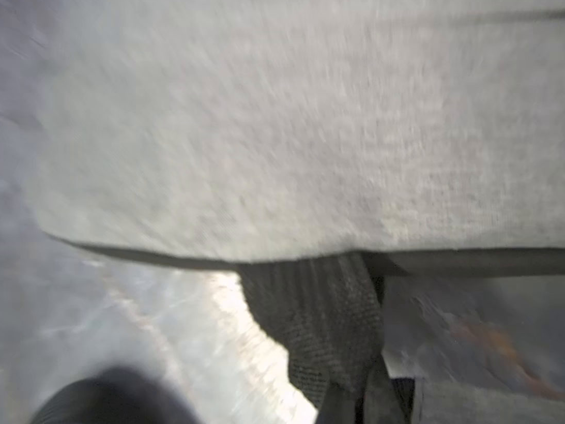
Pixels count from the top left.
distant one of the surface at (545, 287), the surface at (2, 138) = surface at (2, 138)
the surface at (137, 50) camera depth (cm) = 17.3
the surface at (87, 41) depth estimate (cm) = 19.7
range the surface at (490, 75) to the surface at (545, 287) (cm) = 7.4
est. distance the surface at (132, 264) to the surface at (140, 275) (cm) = 0.7
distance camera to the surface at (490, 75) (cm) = 9.8
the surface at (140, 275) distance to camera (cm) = 17.4
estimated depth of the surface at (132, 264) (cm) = 17.6
